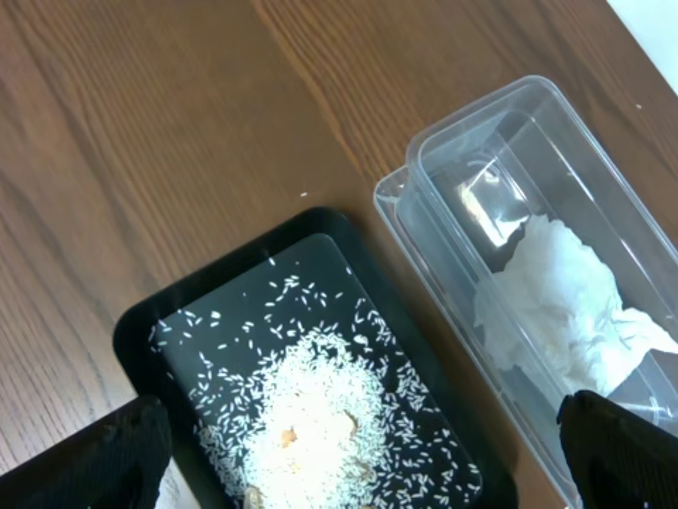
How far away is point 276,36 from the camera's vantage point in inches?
17.18

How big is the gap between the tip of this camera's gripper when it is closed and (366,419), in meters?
0.284

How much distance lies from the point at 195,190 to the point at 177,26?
162mm

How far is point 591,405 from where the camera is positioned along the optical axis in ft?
0.268

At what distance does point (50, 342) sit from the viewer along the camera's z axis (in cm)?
35.2

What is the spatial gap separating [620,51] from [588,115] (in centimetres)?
9.7

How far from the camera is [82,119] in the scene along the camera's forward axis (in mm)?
395

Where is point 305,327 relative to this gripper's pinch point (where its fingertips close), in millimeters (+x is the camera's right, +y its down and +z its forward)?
(-30, 25, 278)

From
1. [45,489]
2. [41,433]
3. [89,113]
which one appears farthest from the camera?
[89,113]

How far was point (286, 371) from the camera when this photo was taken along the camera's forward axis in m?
0.363

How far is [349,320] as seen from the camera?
0.379 m

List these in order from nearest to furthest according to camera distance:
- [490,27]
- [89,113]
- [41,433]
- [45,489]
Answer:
[45,489] → [41,433] → [89,113] → [490,27]

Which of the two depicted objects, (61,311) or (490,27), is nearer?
(61,311)

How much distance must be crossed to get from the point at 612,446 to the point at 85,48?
1.573 feet

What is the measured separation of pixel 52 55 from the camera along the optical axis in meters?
0.405

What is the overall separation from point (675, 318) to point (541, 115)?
0.623ft

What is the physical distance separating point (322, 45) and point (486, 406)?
36.0cm

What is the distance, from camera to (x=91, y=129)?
0.394 m

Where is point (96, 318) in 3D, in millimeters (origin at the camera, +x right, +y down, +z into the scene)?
(-185, 49, 360)

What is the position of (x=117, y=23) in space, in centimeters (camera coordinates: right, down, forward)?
(-19.8, -20.8, 42.0)

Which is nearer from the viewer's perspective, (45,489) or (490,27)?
(45,489)

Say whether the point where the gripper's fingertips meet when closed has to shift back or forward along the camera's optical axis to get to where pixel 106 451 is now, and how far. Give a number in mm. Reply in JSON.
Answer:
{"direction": "back", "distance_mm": 17}

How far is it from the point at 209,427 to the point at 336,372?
10.4 centimetres

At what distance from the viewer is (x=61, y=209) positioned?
1.231 ft

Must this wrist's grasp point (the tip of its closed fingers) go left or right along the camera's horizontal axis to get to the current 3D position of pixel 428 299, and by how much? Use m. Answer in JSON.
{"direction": "right", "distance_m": 0.073}

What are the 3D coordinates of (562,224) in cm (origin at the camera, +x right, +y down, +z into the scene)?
(19.3, -2.6, 38.5)
